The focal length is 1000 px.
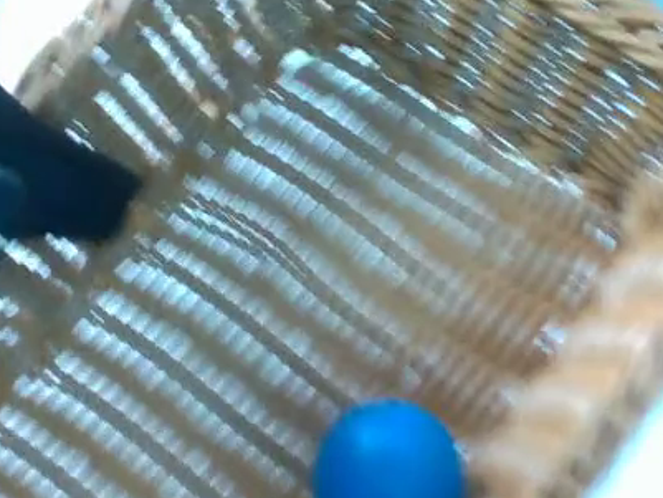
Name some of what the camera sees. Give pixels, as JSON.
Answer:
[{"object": "ball", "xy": [387, 477]}]

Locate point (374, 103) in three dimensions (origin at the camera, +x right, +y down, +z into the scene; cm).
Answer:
(2.1, -6.9, 48.8)

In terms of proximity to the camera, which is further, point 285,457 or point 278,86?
point 278,86

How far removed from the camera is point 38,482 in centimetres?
43.2

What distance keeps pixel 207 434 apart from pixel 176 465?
0.74 inches

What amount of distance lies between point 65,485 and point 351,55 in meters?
0.241

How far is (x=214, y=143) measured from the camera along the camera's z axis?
0.483 metres

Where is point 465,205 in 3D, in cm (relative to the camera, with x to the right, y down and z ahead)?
(6.1, -2.0, 46.4)

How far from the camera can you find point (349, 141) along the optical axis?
1.578 ft

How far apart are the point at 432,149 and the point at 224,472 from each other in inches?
6.98

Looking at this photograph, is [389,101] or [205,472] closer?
[205,472]

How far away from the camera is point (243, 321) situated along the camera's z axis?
45.2 cm

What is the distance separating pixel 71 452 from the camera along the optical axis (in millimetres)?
436

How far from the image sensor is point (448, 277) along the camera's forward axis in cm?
45.1

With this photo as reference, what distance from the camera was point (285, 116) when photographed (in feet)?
1.602

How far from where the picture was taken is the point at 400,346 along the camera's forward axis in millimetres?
440

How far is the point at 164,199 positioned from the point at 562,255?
0.185m

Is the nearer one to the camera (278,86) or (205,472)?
(205,472)
